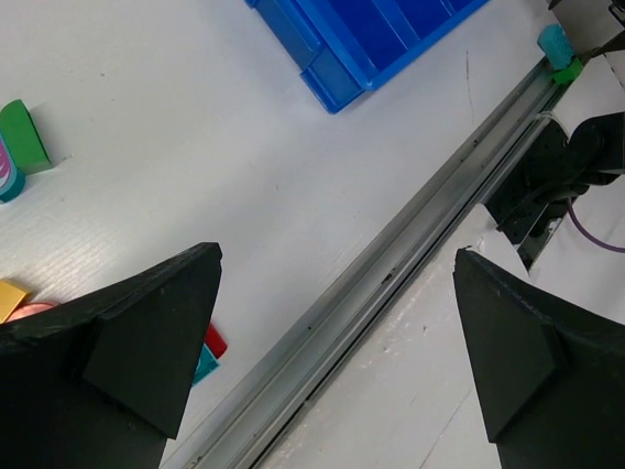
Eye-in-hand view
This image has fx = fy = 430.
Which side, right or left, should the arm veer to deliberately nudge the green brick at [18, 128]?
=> Left.
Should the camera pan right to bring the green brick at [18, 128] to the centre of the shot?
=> No.
